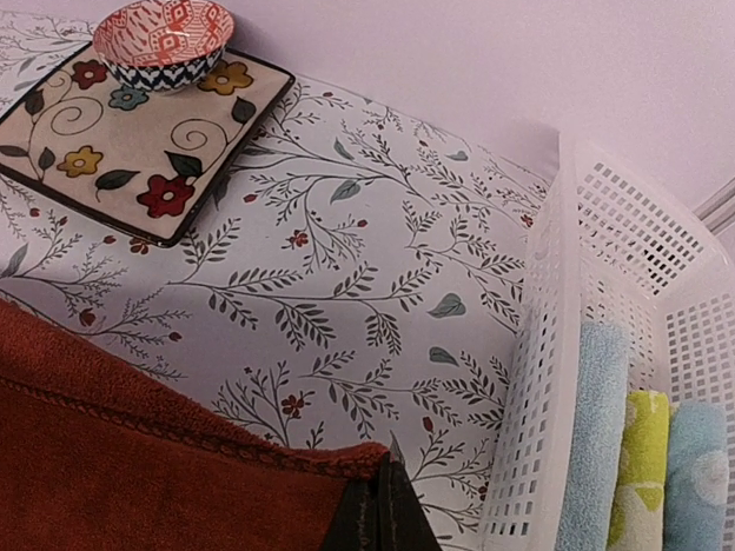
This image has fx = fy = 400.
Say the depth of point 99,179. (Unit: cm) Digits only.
23.0
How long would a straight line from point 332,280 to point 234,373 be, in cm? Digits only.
8.9
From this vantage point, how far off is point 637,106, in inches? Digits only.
11.8
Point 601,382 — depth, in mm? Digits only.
211
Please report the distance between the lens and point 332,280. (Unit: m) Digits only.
0.266
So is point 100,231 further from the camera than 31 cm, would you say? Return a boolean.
false
